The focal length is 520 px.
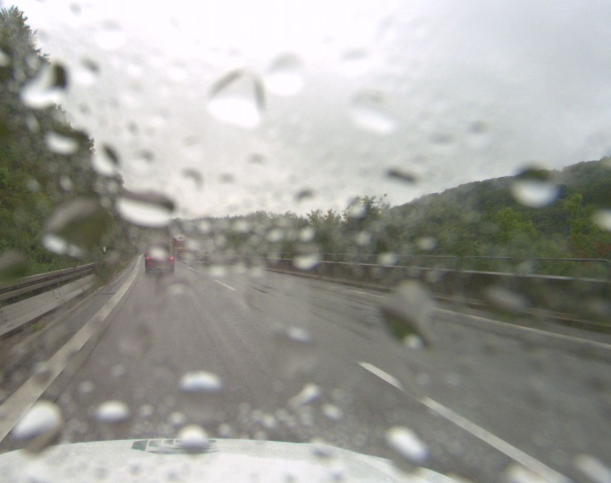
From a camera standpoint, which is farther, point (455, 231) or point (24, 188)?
point (455, 231)

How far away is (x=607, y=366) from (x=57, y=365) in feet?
22.9

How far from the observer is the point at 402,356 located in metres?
7.80

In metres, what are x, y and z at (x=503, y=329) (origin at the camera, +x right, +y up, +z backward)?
(3.36, -1.58, -10.74)

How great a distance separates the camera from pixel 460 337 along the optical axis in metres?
9.53

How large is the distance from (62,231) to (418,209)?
27.3 m

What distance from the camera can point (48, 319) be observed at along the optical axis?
9612mm

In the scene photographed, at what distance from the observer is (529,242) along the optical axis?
2694 cm

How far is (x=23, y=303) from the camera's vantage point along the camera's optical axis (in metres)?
8.84

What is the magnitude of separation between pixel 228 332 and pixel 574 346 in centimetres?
517

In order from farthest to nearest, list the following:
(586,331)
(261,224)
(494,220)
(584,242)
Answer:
(261,224) → (494,220) → (584,242) → (586,331)

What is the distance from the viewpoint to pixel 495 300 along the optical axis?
14.4 meters

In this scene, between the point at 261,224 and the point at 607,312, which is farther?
the point at 261,224

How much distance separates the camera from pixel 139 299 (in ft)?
47.5

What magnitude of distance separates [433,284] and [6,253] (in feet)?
42.9

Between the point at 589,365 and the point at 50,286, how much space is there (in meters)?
10.6

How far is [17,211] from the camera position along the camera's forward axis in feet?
65.7

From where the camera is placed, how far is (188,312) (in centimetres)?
1173

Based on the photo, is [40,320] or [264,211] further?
[264,211]

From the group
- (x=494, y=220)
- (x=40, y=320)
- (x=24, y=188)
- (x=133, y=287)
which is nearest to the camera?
(x=40, y=320)

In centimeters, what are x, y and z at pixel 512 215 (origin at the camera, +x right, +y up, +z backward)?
(936, 126, -2868)

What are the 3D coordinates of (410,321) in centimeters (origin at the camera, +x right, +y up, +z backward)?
(188, -158, -1118)

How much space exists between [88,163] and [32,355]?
64.5 m
